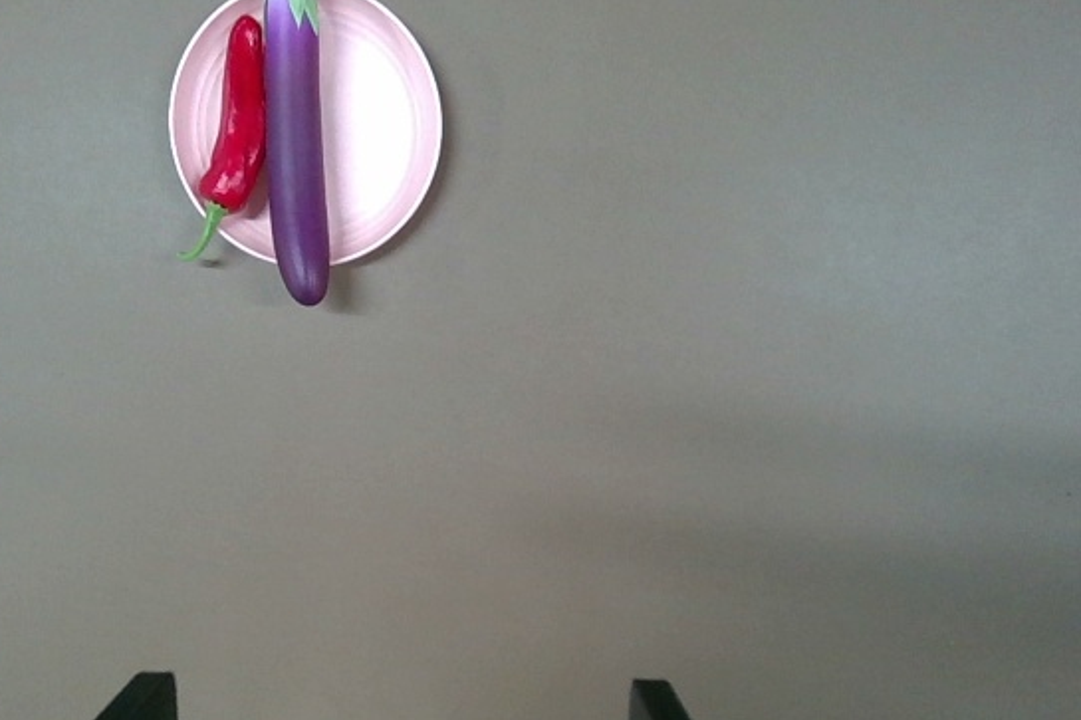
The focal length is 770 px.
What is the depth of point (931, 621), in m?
0.62
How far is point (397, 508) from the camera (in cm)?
62.5
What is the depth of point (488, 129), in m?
0.57
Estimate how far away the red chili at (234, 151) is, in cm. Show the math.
Real span ≈ 14.1 cm
Edge pixels: (219, 227), (261, 27)
Span in pixels = √((261 − 219)² + (227 − 27)²) = 204 px
Depth = focal length × real span / span in pixels = 770 × 14.1 / 204 = 53.2 cm
